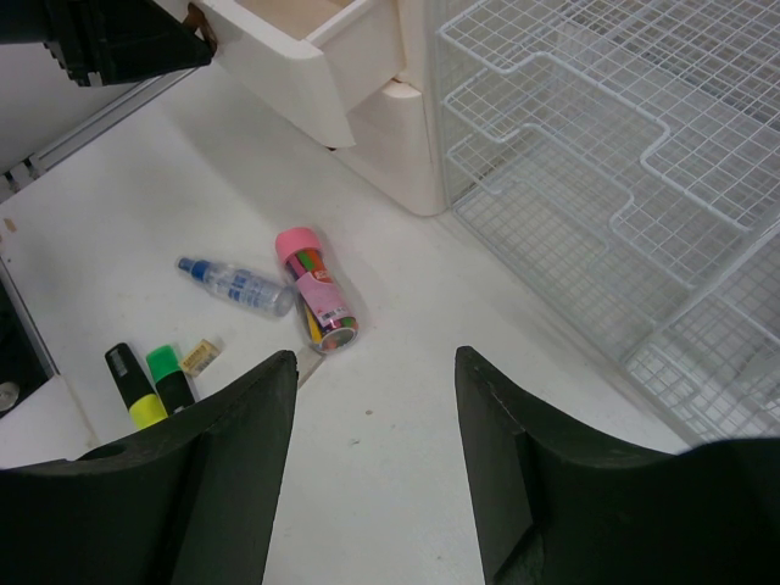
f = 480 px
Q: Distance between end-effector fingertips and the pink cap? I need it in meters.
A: 0.328 meters.
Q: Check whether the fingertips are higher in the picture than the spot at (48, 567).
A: Yes.
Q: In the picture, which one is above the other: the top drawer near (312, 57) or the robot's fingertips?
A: The top drawer near (312, 57).
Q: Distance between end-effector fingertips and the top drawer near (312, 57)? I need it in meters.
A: 0.204 meters.
